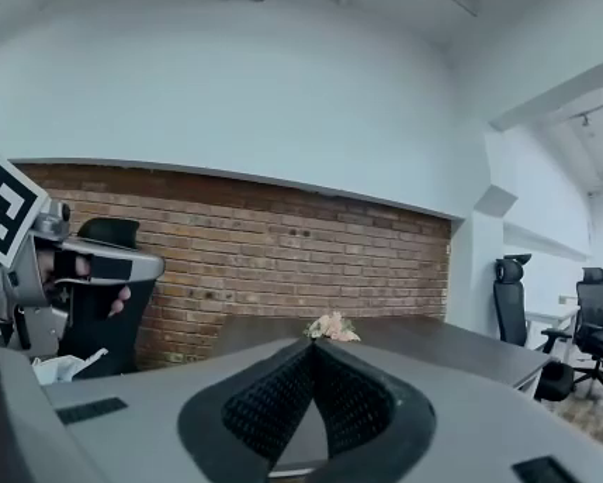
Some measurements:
**Determine whether the point at [361, 289] is located at a distance greater than 20 in from the camera.**
yep

**How far is the table seen at [435, 342] away from the point at [343, 306] (inches)? Digits only.**
19.7

**Which is nearer to us in this shot, the point at [451, 145] or the table seen at [435, 342]?**
table seen at [435, 342]

**How far does the camera sit from the point at [288, 210] (inches)? Digits only.**
42.7

**Compared with the point at [314, 145], is the point at [391, 261] closer to the camera?**
nope

**Between the point at [288, 210] and the point at [451, 145], what's the distance (inches)? Digits only.**
48.5

